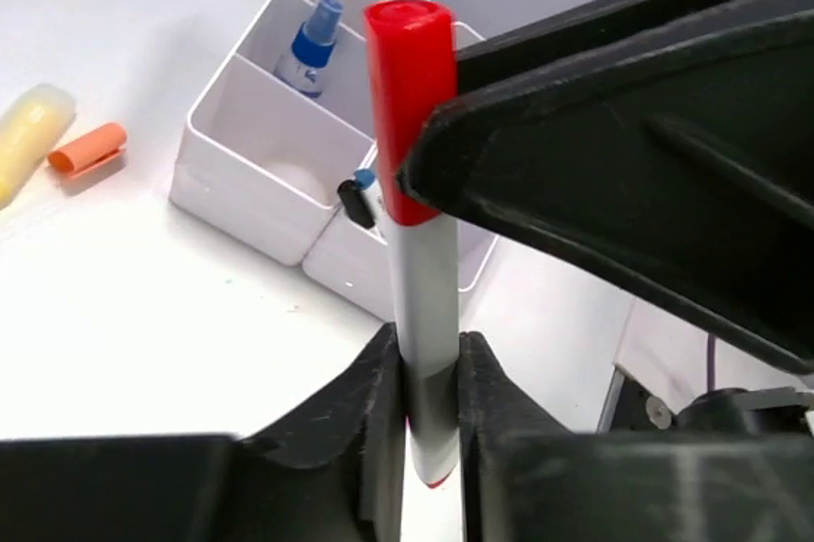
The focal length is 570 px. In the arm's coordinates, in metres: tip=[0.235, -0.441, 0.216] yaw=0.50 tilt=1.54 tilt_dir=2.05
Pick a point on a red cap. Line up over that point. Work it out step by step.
Red cap: at (412, 42)
Where the gripper would land: (433, 338)
Gap right in the picture ≈ -0.045 m
Gap up in the picture ≈ -0.006 m (measured parallel to the ground, though from here the point appears above the landing spot)
Picture right, in the arm's axes = (cos(yaw), sin(yaw)) = (cos(0.50), sin(0.50)) = (0.878, 0.479)
Picture up, in the arm's axes = (-sin(yaw), cos(yaw)) = (-0.479, 0.878)
Move = gap right × picture right + gap up × picture up = -0.045 × (0.878, 0.479) + (-0.006) × (-0.479, 0.878) = (-0.037, -0.027) m
Goal = tip + move = (0.235, -0.441) + (-0.037, -0.027) = (0.198, -0.468) m
Length of the move = √((-0.037)² + (-0.027)²) = 0.046 m
Lined up before the move (within 0.02 m)? 0.046 ≥ 0.02, so no
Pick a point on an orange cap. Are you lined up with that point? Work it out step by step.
Orange cap: at (98, 146)
Where the gripper would land: (433, 338)
Gap right in the picture ≈ -0.126 m
Gap up in the picture ≈ 0.177 m
Picture right, in the arm's axes = (cos(yaw), sin(yaw)) = (cos(0.50), sin(0.50)) = (0.878, 0.479)
Picture up, in the arm's axes = (-sin(yaw), cos(yaw)) = (-0.479, 0.878)
Move = gap right × picture right + gap up × picture up = -0.126 × (0.878, 0.479) + 0.177 × (-0.479, 0.878) = (-0.195, 0.095) m
Goal = tip + move = (0.235, -0.441) + (-0.195, 0.095) = (0.040, -0.346) m
Length of the move = √((-0.195)² + 0.095²) = 0.217 m
Lined up (within 0.02 m)? 0.217 ≥ 0.02, so no
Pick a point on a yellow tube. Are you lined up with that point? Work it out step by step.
Yellow tube: at (23, 137)
Where the gripper would land: (433, 338)
Gap right in the picture ≈ -0.160 m
Gap up in the picture ≈ 0.170 m
Picture right, in the arm's axes = (cos(yaw), sin(yaw)) = (cos(0.50), sin(0.50)) = (0.878, 0.479)
Picture up, in the arm's axes = (-sin(yaw), cos(yaw)) = (-0.479, 0.878)
Move = gap right × picture right + gap up × picture up = -0.160 × (0.878, 0.479) + 0.170 × (-0.479, 0.878) = (-0.222, 0.073) m
Goal = tip + move = (0.235, -0.441) + (-0.222, 0.073) = (0.013, -0.368) m
Length of the move = √((-0.222)² + 0.073²) = 0.234 m
Lined up (within 0.02 m)? 0.234 ≥ 0.02, so no
